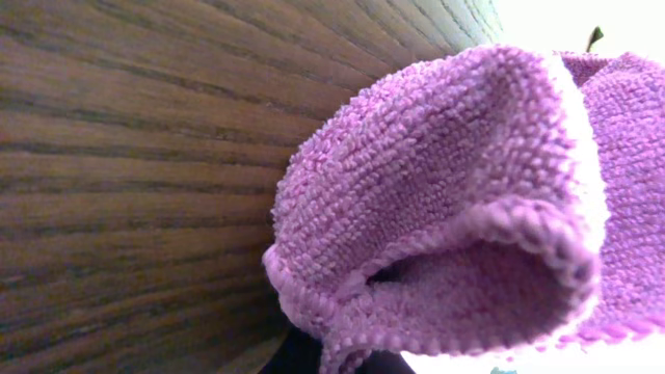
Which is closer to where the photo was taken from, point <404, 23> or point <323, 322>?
Point <323, 322>
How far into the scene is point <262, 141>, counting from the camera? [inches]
Roughly 2.5 inches
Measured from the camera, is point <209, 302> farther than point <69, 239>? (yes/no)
Yes
